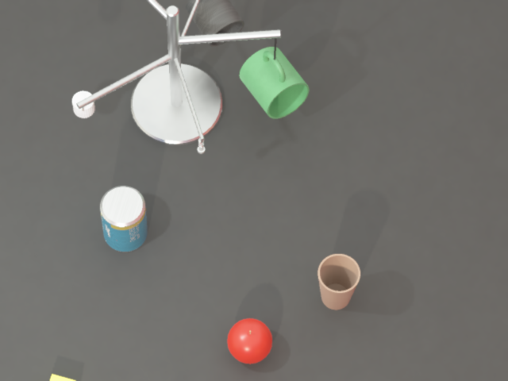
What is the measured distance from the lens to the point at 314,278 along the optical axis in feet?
10.249

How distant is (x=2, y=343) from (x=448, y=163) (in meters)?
0.821

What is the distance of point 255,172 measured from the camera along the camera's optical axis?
320.8cm

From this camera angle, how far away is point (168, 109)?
3.243 metres

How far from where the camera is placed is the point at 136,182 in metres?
3.196

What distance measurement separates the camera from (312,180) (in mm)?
3203

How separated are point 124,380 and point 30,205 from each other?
0.357m

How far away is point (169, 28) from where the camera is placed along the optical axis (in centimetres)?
301.0

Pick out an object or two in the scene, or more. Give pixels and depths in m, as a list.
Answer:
- cup (337, 280): 3.106 m

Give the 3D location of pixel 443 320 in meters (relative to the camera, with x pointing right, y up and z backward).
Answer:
(0.314, -0.215, -3.095)

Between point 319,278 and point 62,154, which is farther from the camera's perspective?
point 62,154

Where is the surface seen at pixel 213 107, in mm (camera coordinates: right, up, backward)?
(-70, 144, -3246)

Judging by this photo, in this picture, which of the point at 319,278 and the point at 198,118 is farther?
the point at 198,118

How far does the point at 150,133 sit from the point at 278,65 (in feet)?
0.904

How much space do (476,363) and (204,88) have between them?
677mm

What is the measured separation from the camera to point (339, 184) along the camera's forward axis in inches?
126.01

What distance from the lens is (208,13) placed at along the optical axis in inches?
123.70

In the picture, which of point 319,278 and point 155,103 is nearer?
point 319,278
